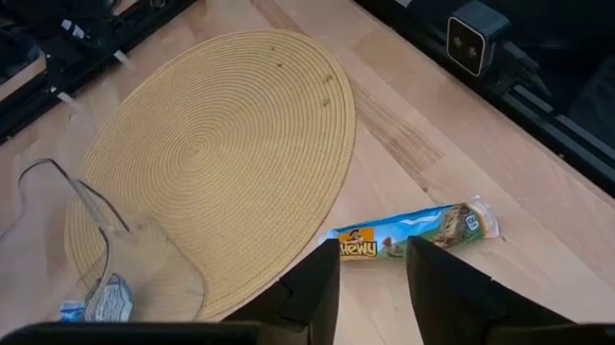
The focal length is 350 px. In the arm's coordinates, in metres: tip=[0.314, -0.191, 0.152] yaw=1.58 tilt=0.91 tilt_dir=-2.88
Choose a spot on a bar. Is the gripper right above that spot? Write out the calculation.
Bar: at (409, 230)
Going straight down, the gripper lands at: (430, 329)
Gap right in the picture ~ -0.004 m
Gap up in the picture ~ 0.066 m
Picture right, in the arm's axes = (cos(yaw), sin(yaw)) = (cos(1.58), sin(1.58)) = (-0.009, 1.000)
Picture up, in the arm's axes = (-sin(yaw), cos(yaw)) = (-1.000, -0.009)
Move = gap right * picture right + gap up * picture up = -0.004 * (-0.009, 1.000) + 0.066 * (-1.000, -0.009) = (-0.066, -0.005) m
New position = tip + move = (0.314, -0.191) + (-0.066, -0.005) = (0.248, -0.196) m
Length of the move = sqrt((-0.066)**2 + (-0.005)**2) = 0.066 m
Lined up (within 0.02 m)? 0.066 >= 0.02, so no
